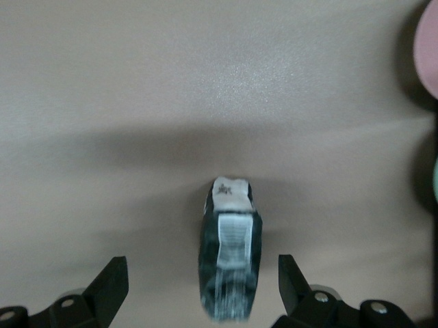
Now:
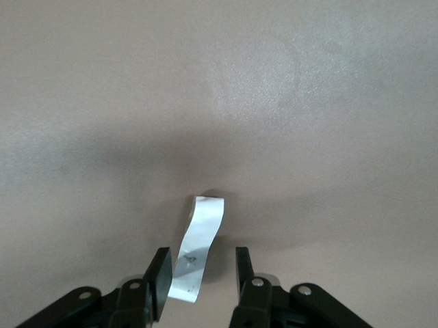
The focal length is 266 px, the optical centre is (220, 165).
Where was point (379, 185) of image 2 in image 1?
[18, 161]
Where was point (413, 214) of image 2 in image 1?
[56, 194]
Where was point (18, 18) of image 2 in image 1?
out of view
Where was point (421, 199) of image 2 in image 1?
[62, 181]
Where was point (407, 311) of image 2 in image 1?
[62, 288]
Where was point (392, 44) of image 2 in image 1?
[11, 23]
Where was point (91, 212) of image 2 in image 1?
out of view
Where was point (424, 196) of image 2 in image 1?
[65, 178]
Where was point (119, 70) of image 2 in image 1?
out of view
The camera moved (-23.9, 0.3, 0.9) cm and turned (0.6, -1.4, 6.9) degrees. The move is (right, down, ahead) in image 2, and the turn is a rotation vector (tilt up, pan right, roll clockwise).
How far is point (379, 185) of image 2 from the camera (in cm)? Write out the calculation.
Match in image 1: (18, 161)
Lens distortion: small
With the camera's turn undone = (18, 161) rotated by (-0.6, 1.4, -6.9) degrees = (29, 187)
Disparity in x = 29 − 379 = -350 px
Pixels from centre = 29 − 220 = -191 px
Depth = (focal length × move right − pixels from centre × move ahead) / disparity = (266 × (-23.9) − (-191) × 0.9) / (-350) = (-6357.4 − (-171.9)) / (-350) = -6185.5 / (-350) = 17.7 cm
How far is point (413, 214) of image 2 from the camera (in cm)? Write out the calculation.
Match in image 1: (56, 194)
Lens distortion: small
With the camera's turn undone = (56, 194) rotated by (-0.6, 1.4, -6.9) degrees = (69, 215)
Disparity in x = 69 − 413 = -344 px
Pixels from centre = 69 − 220 = -151 px
Depth = (focal length × move right − pixels from centre × move ahead) / disparity = (266 × (-23.9) − (-151) × 0.9) / (-344) = (-6357.4 − (-135.9)) / (-344) = -6221.5 / (-344) = 18.1 cm
